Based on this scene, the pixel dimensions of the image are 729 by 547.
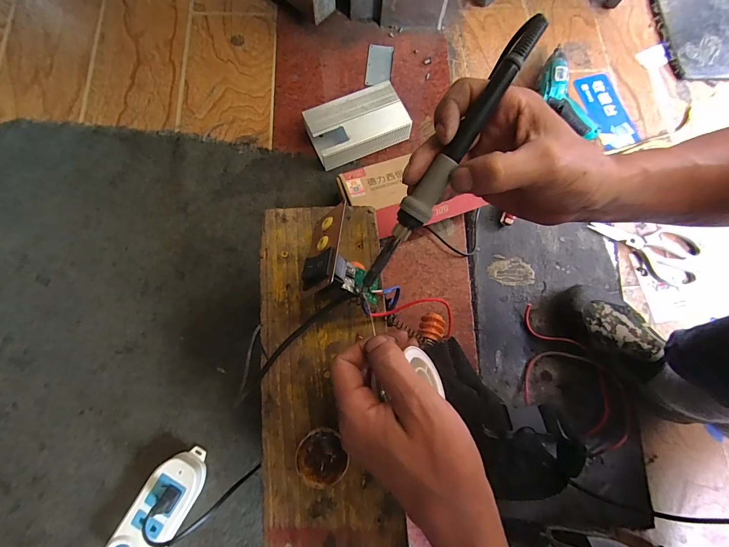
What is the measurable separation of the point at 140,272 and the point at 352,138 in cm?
36.5

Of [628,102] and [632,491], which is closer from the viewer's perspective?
[632,491]

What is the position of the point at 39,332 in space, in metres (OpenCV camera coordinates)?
(-0.444, 0.080, 0.463)

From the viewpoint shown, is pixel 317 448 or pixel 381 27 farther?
pixel 381 27

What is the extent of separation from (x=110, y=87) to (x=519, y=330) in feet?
2.564

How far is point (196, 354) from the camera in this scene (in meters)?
0.463

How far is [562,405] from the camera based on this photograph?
530 mm

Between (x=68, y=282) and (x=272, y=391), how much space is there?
40.5 centimetres

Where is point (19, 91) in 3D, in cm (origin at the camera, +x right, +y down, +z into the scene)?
(-56.1, -29.6, 55.0)

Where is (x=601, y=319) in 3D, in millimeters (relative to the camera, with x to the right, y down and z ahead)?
(359, 70, 515)

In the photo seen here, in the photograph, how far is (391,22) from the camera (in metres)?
0.597

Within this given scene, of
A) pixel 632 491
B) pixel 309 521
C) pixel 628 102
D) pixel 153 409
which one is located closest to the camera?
pixel 309 521

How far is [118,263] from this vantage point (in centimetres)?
48.8

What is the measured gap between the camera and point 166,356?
1.510ft

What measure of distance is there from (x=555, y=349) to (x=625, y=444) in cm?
17.3

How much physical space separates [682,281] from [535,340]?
292 millimetres

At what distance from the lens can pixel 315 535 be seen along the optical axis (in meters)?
0.256

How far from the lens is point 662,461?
526 millimetres

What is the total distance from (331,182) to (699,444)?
71.3 centimetres

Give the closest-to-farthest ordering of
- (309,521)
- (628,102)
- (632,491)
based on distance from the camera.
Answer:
(309,521) → (632,491) → (628,102)

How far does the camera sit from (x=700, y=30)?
70.3 centimetres

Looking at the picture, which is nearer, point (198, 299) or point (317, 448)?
point (317, 448)

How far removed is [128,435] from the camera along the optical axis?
1.437 ft
